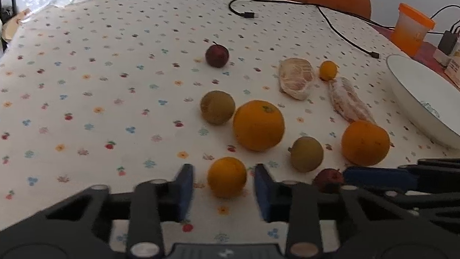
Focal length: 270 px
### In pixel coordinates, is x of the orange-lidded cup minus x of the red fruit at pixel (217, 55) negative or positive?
positive

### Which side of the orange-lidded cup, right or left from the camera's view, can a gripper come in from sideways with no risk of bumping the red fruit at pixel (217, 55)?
right

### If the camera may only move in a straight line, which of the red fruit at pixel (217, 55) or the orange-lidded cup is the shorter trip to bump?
the red fruit

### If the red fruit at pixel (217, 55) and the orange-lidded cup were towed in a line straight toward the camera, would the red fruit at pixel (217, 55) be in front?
yes

